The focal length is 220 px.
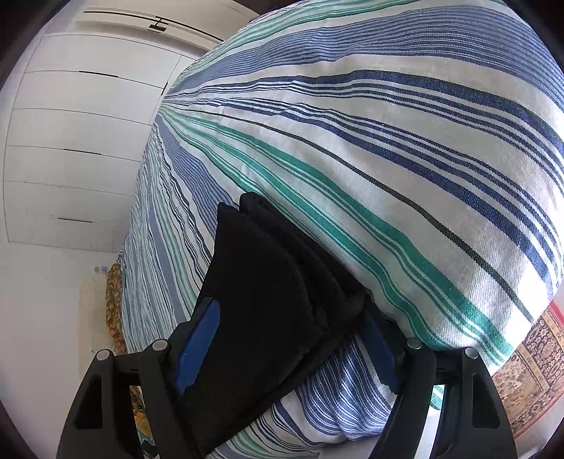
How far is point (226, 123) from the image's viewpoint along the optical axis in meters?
0.231

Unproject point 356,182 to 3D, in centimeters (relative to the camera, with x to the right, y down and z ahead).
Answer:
(3.6, -3.0, 10.0)

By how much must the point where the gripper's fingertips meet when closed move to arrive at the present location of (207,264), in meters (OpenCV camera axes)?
(-0.089, -0.012, 0.104)

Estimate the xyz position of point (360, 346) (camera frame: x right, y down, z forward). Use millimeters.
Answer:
(36, 49, 90)

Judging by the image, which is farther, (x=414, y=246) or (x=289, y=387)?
(x=289, y=387)

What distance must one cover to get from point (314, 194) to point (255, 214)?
4.5cm

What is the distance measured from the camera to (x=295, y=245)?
0.394 ft

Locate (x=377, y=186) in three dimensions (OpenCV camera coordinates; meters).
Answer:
(0.043, -0.026, 0.092)

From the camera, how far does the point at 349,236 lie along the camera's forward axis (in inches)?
4.18

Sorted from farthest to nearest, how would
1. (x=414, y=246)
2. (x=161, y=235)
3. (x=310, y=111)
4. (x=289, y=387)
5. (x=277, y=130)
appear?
1. (x=161, y=235)
2. (x=277, y=130)
3. (x=310, y=111)
4. (x=289, y=387)
5. (x=414, y=246)

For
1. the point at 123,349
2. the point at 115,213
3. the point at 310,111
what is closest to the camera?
the point at 310,111

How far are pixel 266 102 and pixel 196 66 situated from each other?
0.613 m

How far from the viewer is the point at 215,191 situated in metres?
0.231

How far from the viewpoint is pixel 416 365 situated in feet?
0.186

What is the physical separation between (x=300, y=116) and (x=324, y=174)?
5.8cm

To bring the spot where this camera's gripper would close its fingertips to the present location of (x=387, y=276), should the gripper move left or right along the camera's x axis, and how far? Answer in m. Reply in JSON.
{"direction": "right", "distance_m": 0.045}

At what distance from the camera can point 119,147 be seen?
5.016 feet

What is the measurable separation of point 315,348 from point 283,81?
0.209 m

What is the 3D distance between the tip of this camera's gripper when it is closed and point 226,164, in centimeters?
16.2

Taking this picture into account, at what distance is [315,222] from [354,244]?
2.8 centimetres

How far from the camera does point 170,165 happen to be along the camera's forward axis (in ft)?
1.415

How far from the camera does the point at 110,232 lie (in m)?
1.904

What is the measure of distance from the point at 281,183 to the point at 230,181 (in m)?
0.081

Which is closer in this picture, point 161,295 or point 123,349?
point 161,295

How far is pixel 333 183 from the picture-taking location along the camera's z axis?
11.3 cm

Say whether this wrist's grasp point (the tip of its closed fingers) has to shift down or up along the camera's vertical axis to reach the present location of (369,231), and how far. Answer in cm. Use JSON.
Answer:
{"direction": "up", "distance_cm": 4.2}
